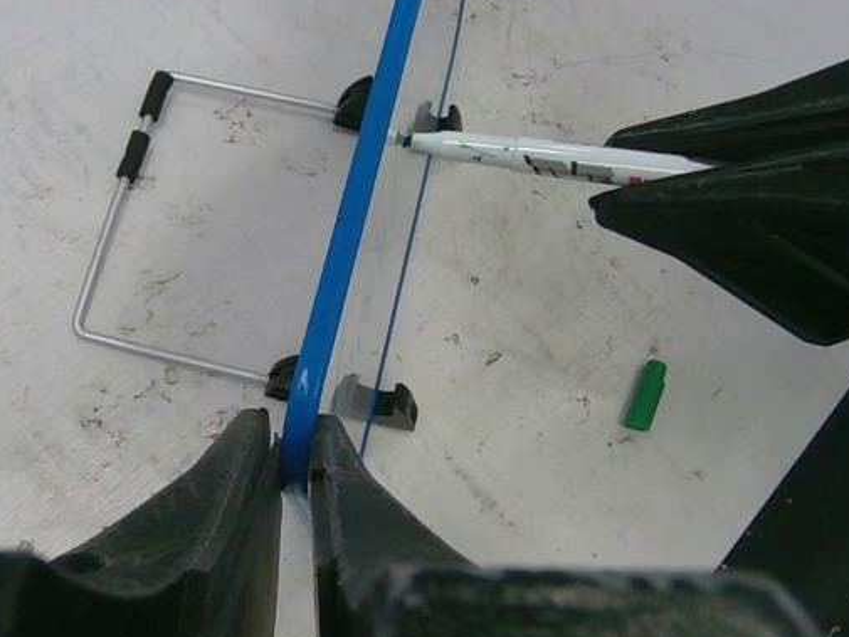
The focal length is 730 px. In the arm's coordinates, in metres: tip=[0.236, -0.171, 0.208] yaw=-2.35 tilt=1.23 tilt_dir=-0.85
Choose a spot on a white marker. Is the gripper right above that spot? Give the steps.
White marker: pixel (590, 163)
Spot straight below the gripper: (292, 427)
Offset right in the picture ~ 0.085 m
Offset up in the picture ~ 0.082 m
Picture right, in the arm's axes = (cos(yaw), sin(yaw)) = (cos(-2.35), sin(-2.35)) = (-0.703, -0.711)
Picture up, in the arm's axes = (-sin(yaw), cos(yaw)) = (0.711, -0.703)
Move = offset right * picture right + offset up * picture up = 0.085 * (-0.703, -0.711) + 0.082 * (0.711, -0.703) = (-0.001, -0.118) m
New position = tip + move = (0.236, -0.171) + (-0.001, -0.118) = (0.235, -0.289) m
Length of the move = sqrt((-0.001)**2 + (-0.118)**2) = 0.118 m
Lined up (within 0.02 m)? 0.118 >= 0.02, so no
